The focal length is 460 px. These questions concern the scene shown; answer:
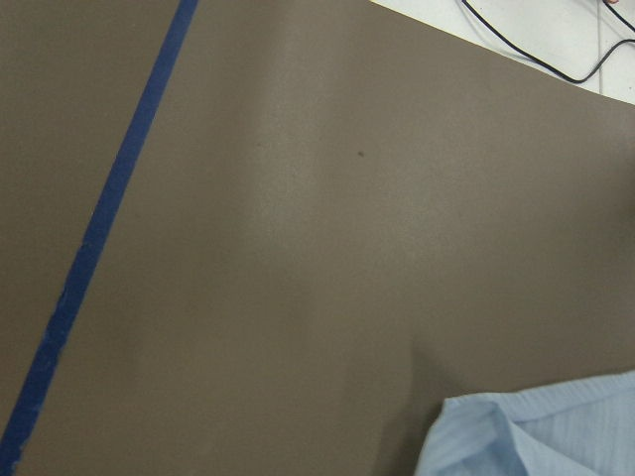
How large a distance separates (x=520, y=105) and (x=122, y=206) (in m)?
0.269

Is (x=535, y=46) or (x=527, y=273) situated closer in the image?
(x=527, y=273)

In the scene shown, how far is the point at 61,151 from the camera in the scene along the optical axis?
225mm

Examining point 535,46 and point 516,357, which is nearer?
point 516,357

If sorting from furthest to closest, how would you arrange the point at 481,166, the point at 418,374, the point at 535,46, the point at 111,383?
1. the point at 535,46
2. the point at 481,166
3. the point at 418,374
4. the point at 111,383

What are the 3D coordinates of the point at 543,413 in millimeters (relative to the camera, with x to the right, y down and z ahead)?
(126, 97, 258)

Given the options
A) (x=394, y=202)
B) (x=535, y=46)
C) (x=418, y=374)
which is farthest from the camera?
(x=535, y=46)

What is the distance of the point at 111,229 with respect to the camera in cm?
22.2

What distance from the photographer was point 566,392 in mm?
266

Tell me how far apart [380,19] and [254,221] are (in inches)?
6.77

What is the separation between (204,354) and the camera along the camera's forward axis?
0.217 metres

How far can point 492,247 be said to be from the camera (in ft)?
0.924

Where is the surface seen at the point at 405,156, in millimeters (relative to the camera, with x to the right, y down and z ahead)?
(54, -52, 283)

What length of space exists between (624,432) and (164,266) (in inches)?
10.92

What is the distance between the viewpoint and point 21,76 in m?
0.230

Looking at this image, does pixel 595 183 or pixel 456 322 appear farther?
pixel 595 183

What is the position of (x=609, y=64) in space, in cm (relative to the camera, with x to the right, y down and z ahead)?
(33.4, -20.2, 52.6)

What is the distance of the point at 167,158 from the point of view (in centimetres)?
24.0

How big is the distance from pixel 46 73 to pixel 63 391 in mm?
157

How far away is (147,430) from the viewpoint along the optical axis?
0.201 meters

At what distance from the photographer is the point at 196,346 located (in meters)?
0.217

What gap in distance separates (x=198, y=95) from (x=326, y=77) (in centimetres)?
7.9

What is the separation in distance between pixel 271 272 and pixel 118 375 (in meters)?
0.085
